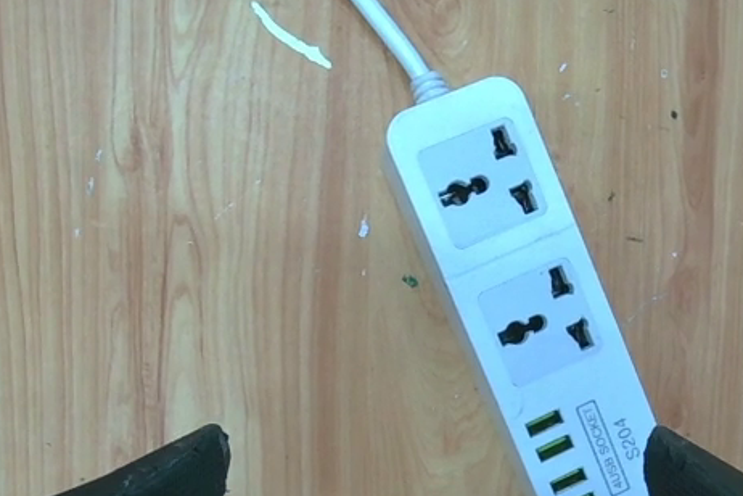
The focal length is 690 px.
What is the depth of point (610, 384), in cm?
23.7
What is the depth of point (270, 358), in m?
0.249
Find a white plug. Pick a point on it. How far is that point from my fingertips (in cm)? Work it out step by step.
Where the fingertips would meet: pixel (434, 443), depth ~ 14.9 cm
White plug: pixel (470, 166), depth ~ 22.6 cm
Ahead = object depth - fingertip depth = 22.6 - 14.9 = 7.7 cm
Right of the fingertips ~ 0.9 cm
Down from the fingertips ~ -8.0 cm
Straight-line distance = sqrt(ahead**2 + right**2 + down**2) = sqrt(7.7**2 + 0.9**2 + (-8.0)**2) = 11.1 cm
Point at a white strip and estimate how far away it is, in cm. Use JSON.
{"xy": [285, 37], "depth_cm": 24.4}
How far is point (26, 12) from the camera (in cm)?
23.1
